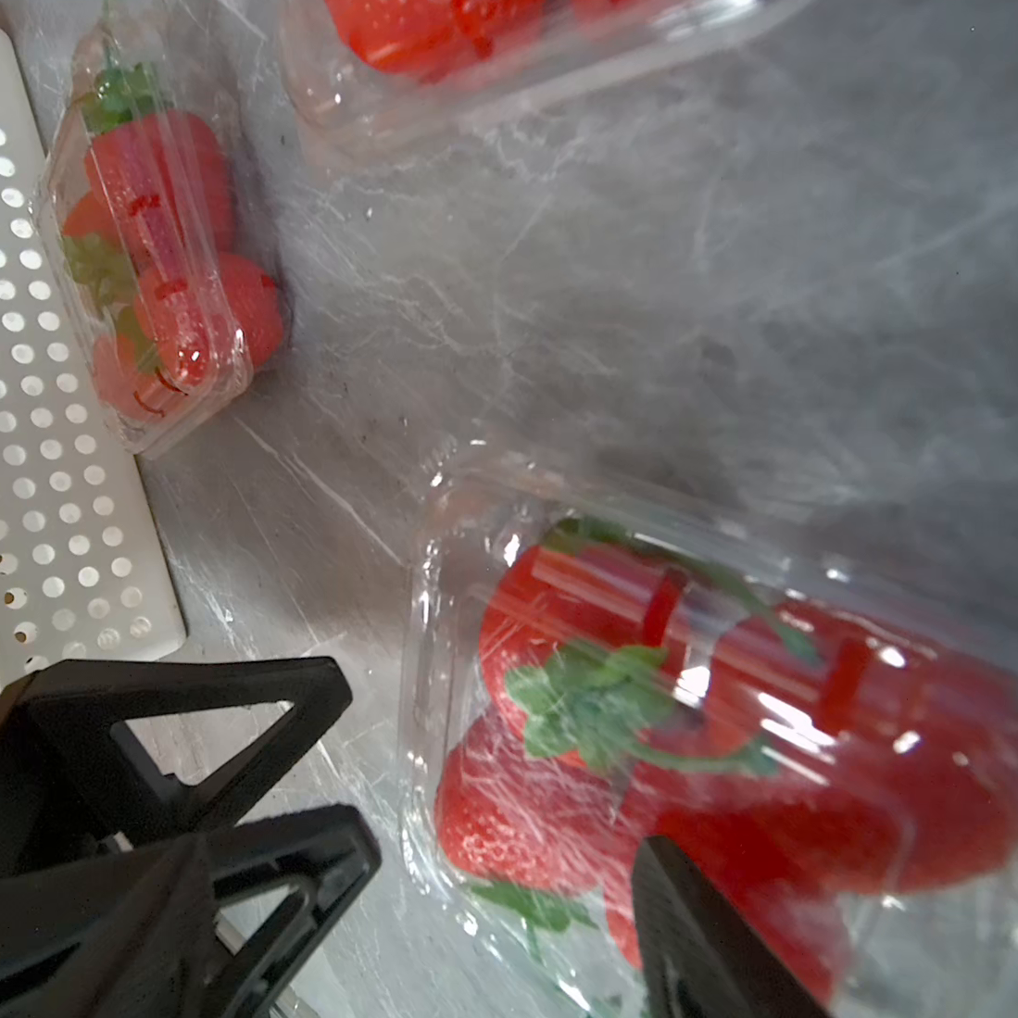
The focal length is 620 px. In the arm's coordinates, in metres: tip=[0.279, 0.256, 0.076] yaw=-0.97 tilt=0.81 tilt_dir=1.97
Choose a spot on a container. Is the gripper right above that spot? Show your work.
Container: pixel (667, 677)
Spot straight below the gripper: (552, 765)
Error right in the image ~ 0.018 m
Error up in the image ~ 0.024 m
Image right, in the arm's axes = (cos(yaw), sin(yaw)) = (cos(-0.97), sin(-0.97)) = (0.565, -0.825)
Image up, in the arm's axes = (-sin(yaw), cos(yaw)) = (0.825, 0.565)
Move = error right * image right + error up * image up = 0.018 * (0.565, -0.825) + 0.024 * (0.825, 0.565) = (0.030, -0.001) m
Target = tip + move = (0.279, 0.256) + (0.030, -0.001) = (0.309, 0.255) m
Length of the move = sqrt(0.030**2 + (-0.001)**2) = 0.030 m
Lined up (within 0.02 m)? 0.030 >= 0.02, so no
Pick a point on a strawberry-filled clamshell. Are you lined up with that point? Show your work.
Strawberry-filled clamshell: pixel (160, 257)
Spot straight below the gripper: (552, 765)
Error right in the image ~ -0.131 m
Error up in the image ~ 0.088 m
Image right, in the arm's axes = (cos(yaw), sin(yaw)) = (cos(-0.97), sin(-0.97)) = (0.565, -0.825)
Image up, in the arm's axes = (-sin(yaw), cos(yaw)) = (0.825, 0.565)
Move = error right * image right + error up * image up = -0.131 * (0.565, -0.825) + 0.088 * (0.825, 0.565) = (-0.001, 0.158) m
Target = tip + move = (0.279, 0.256) + (-0.001, 0.158) = (0.278, 0.414) m
Length of the move = sqrt((-0.001)**2 + 0.158**2) = 0.158 m
Lined up (within 0.02 m)? 0.158 >= 0.02, so no
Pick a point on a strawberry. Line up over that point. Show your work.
Strawberry: pixel (525, 812)
Spot straight below the gripper: (552, 765)
Error right in the image ~ -0.005 m
Error up in the image ~ -0.012 m
Image right, in the arm's axes = (cos(yaw), sin(yaw)) = (cos(-0.97), sin(-0.97)) = (0.565, -0.825)
Image up, in the arm's axes = (-sin(yaw), cos(yaw)) = (0.825, 0.565)
Move = error right * image right + error up * image up = -0.005 * (0.565, -0.825) + (-0.012) * (0.825, 0.565) = (-0.013, -0.003) m
Target = tip + move = (0.279, 0.256) + (-0.013, -0.003) = (0.266, 0.253) m
Length of the move = sqrt((-0.013)**2 + (-0.003)**2) = 0.013 m
Already lined up (within 0.02 m)? 0.013 < 0.02, so yes
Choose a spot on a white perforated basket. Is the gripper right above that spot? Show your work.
White perforated basket: pixel (43, 558)
Spot straight below the gripper: (552, 765)
Error right in the image ~ -0.257 m
Error up in the image ~ -0.028 m (measured parallel to the ground, though from here the point appears above the landing spot)
Image right, in the arm's axes = (cos(yaw), sin(yaw)) = (cos(-0.97), sin(-0.97)) = (0.565, -0.825)
Image up, in the arm's axes = (-sin(yaw), cos(yaw)) = (0.825, 0.565)
Move = error right * image right + error up * image up = -0.257 * (0.565, -0.825) + (-0.028) * (0.825, 0.565) = (-0.168, 0.196) m
Target = tip + move = (0.279, 0.256) + (-0.168, 0.196) = (0.111, 0.452) m
Length of the move = sqrt((-0.168)**2 + 0.196**2) = 0.258 m
Lined up (within 0.02 m)? 0.258 >= 0.02, so no
